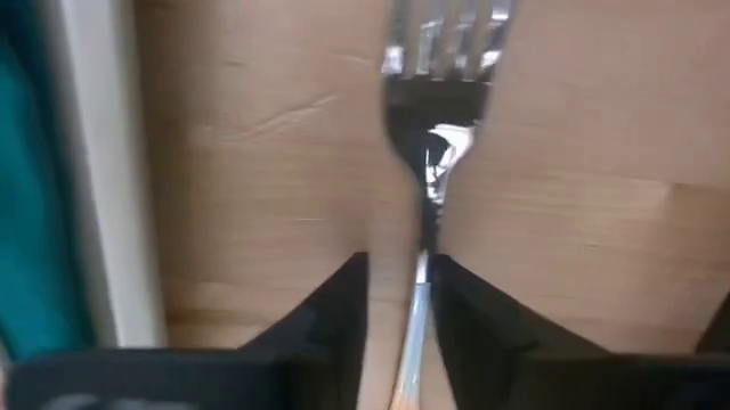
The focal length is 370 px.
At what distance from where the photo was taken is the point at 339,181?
89mm

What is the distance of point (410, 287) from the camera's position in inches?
3.98

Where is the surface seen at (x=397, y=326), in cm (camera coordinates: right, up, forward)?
(1.0, -3.6, 10.6)

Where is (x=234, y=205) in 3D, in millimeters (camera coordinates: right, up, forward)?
(-31, -1, 91)

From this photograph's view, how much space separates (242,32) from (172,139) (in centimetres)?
2.9

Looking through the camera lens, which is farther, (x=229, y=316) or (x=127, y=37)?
(x=229, y=316)

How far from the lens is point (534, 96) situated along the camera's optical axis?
0.267ft

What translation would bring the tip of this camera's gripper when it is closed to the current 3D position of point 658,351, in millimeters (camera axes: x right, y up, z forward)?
(80, -27, 3)

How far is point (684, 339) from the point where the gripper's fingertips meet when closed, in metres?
0.090

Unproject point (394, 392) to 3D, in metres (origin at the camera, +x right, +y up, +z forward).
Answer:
(0.010, -0.061, 0.117)

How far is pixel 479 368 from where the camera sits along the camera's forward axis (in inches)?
2.72

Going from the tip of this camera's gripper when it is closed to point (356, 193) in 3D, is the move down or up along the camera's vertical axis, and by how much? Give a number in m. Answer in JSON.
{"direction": "up", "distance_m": 0.021}

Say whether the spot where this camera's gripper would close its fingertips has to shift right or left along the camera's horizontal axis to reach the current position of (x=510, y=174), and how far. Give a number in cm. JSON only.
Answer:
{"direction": "right", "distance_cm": 2.5}

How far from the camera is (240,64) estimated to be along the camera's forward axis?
78 millimetres

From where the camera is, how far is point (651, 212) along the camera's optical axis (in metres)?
0.093

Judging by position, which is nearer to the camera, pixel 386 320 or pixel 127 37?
pixel 127 37

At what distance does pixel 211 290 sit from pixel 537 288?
0.295ft

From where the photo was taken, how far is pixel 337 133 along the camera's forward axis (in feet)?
0.276

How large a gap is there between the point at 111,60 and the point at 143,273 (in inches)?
1.75

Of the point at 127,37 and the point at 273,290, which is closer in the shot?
the point at 127,37

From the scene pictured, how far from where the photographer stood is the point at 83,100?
66 millimetres

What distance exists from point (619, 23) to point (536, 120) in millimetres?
24

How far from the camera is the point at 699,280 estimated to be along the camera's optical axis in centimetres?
10.2

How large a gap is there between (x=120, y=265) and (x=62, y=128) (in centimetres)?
3.0

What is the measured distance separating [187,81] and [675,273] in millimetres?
134
